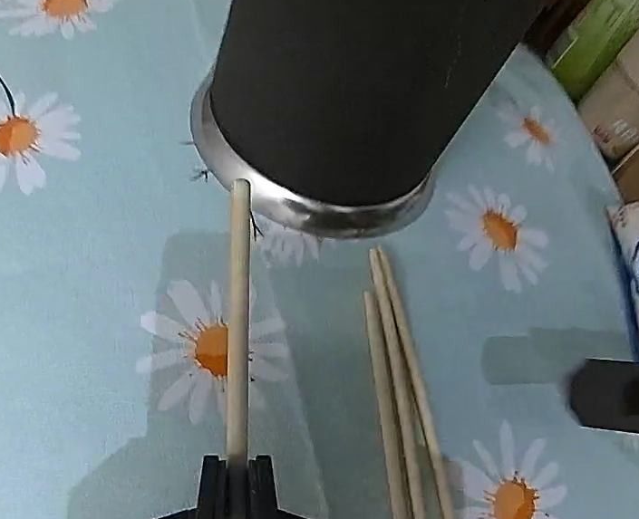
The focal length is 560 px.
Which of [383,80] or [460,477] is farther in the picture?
[460,477]

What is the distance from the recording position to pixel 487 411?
0.722 feet

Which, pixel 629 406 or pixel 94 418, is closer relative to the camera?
pixel 629 406

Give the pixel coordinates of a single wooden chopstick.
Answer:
(237, 310)

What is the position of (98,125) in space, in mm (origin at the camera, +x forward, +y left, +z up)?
(233, 97, 63)

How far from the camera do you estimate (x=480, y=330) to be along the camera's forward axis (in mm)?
239

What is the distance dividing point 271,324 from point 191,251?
43mm

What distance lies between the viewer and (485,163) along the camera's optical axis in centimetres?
29.8

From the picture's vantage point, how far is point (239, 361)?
5.26 inches

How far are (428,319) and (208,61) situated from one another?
0.552 feet

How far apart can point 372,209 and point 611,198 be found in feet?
0.610

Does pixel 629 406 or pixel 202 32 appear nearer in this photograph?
pixel 629 406

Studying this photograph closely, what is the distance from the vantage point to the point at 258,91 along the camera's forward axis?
0.669ft

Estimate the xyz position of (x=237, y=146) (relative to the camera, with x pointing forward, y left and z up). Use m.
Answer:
(0.229, 0.033, 0.048)

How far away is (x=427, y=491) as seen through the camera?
0.639ft

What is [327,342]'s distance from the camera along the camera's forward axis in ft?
0.697

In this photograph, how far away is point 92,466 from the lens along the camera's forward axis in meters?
0.163

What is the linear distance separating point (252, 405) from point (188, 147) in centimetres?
11.8
